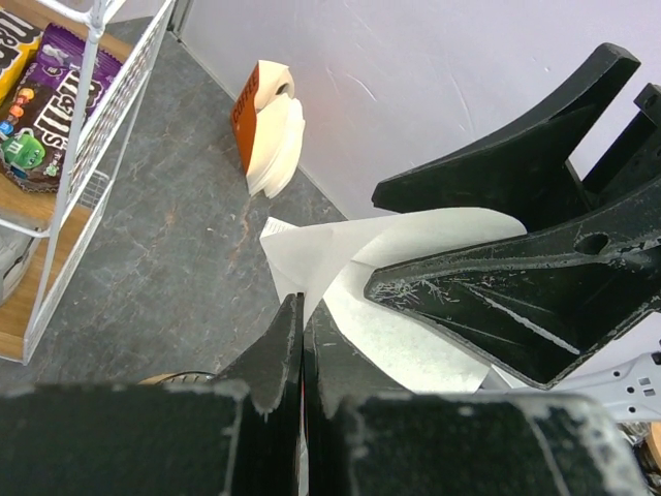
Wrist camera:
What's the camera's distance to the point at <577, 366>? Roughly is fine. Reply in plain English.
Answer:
About 17 centimetres.
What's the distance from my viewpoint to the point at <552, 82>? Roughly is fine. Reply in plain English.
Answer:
Maybe 59 centimetres.
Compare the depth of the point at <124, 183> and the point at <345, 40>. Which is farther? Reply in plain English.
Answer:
The point at <345, 40> is more distant.
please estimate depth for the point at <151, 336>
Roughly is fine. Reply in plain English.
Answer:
Approximately 51 centimetres.
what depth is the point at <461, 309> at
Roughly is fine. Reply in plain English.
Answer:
Depth: 18 centimetres.
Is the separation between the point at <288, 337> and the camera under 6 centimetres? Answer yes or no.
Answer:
No
